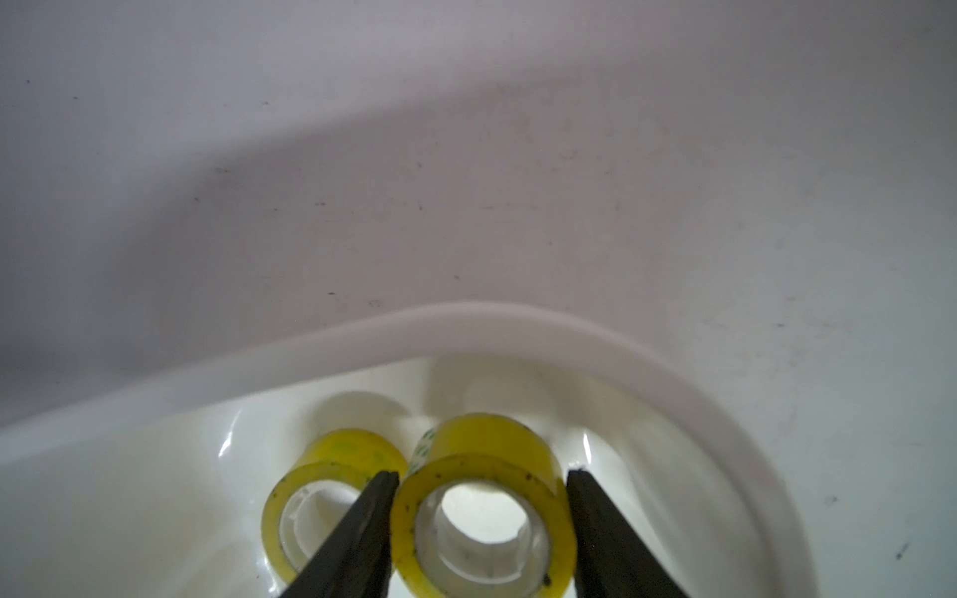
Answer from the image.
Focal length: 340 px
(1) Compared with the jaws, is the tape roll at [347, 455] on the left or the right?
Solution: left
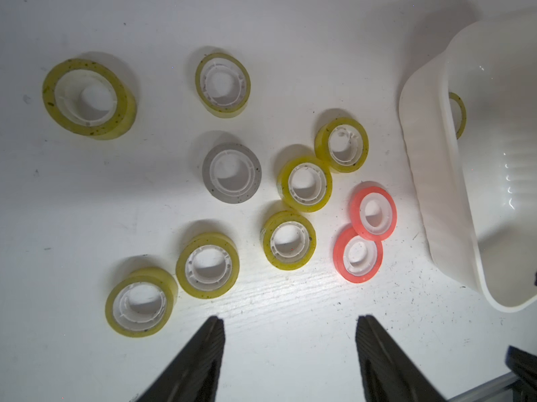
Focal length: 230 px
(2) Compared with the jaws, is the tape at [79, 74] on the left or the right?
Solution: left
